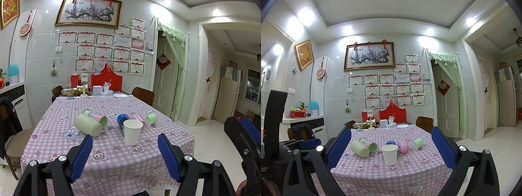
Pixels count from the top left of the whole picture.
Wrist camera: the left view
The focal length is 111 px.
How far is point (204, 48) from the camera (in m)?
1.67
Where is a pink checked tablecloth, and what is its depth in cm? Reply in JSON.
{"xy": [109, 159], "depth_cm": 33.6}
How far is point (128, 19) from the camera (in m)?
1.39
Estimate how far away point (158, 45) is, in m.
2.40
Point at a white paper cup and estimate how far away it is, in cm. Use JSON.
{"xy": [132, 131], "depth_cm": 39.0}
